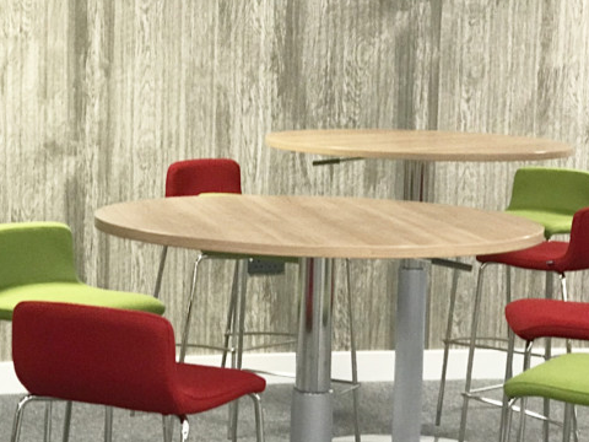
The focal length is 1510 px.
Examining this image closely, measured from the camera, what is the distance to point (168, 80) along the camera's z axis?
6.49m

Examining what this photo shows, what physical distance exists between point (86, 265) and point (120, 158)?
484 mm

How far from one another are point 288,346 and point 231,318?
1062 millimetres

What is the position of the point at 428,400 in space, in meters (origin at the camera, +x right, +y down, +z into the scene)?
(0.56, 0.76, 6.40)

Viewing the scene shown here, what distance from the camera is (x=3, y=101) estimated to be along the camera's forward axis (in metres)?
6.28

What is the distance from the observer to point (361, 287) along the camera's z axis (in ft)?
22.4

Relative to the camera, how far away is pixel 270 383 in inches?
262

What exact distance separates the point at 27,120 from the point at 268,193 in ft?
3.63

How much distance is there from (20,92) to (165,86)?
2.05 feet

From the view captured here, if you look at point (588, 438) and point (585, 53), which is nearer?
point (588, 438)

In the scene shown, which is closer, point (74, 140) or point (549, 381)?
point (549, 381)

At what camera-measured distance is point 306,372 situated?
3.52 m

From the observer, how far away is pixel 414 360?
548 centimetres

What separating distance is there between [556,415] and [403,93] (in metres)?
1.59

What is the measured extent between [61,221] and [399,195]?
4.72ft

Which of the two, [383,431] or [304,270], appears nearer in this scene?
[304,270]

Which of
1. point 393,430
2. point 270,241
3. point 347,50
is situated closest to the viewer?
point 270,241

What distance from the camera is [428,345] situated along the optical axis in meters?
6.93

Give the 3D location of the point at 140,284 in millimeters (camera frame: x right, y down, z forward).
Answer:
(-673, 276, 6590)

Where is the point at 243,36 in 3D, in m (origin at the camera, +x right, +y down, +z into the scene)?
(-0.22, -0.80, 6.58)

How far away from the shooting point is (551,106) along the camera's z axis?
6.96 meters

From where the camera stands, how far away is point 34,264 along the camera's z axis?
4.11m

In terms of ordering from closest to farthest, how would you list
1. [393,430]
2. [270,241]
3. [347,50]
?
[270,241]
[393,430]
[347,50]
